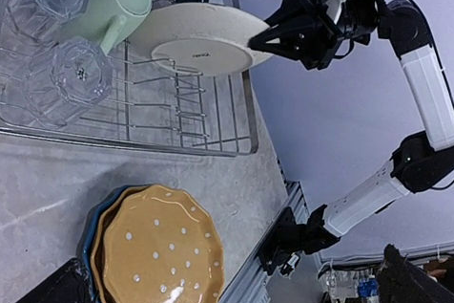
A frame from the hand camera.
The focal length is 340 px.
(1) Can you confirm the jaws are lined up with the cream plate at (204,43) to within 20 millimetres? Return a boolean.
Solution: false
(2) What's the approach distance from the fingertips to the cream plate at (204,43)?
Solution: 318 millimetres
